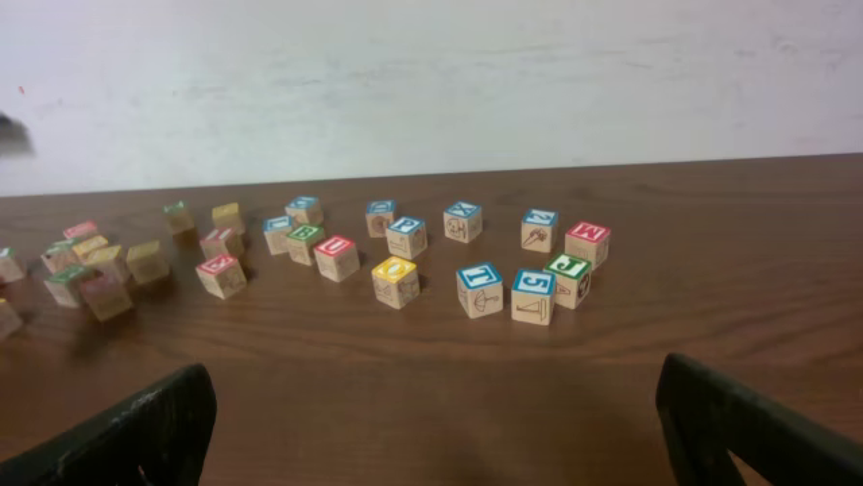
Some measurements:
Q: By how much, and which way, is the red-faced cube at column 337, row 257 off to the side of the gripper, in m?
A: left: 0.086 metres
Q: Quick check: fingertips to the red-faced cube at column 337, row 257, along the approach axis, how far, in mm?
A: roughly 295 millimetres
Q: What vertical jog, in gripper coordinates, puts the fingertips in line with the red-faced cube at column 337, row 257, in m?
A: down: 0.113 metres
